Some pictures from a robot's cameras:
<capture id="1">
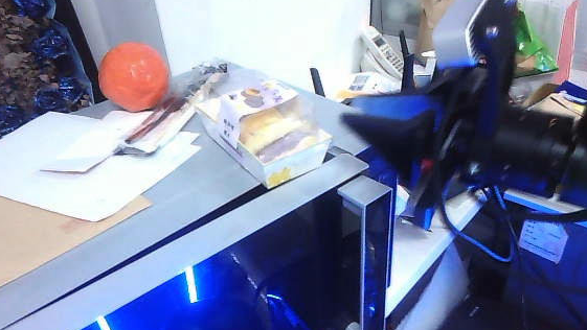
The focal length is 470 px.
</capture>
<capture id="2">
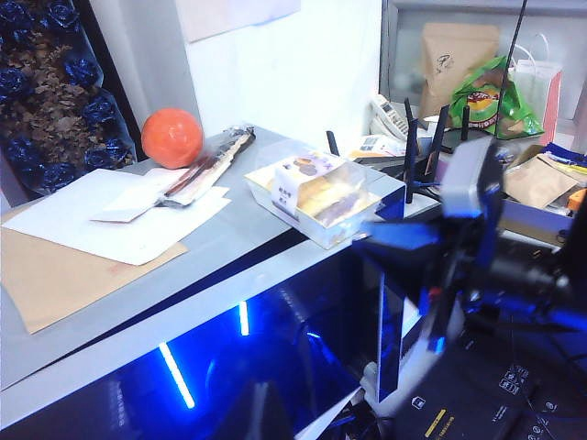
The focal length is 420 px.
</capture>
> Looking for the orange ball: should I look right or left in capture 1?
left
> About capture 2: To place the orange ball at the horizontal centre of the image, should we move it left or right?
right
